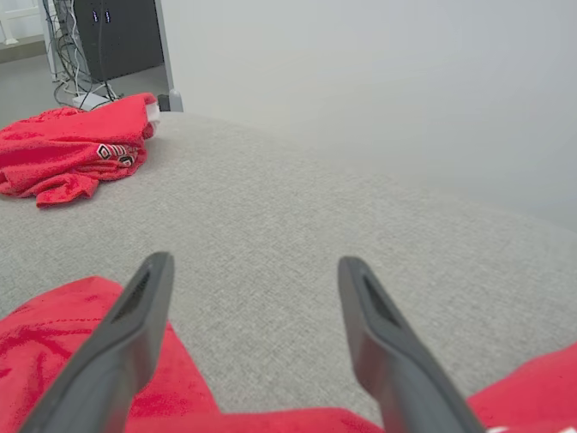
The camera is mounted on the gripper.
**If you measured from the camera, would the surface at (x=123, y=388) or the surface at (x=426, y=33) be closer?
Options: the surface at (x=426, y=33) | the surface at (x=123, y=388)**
the surface at (x=123, y=388)

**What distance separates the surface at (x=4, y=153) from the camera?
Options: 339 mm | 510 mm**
339 mm

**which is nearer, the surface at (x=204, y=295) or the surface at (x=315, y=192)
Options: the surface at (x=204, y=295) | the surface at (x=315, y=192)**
the surface at (x=204, y=295)

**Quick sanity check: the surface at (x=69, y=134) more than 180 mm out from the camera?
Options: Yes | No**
Yes

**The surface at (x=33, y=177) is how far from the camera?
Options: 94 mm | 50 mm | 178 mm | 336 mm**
336 mm

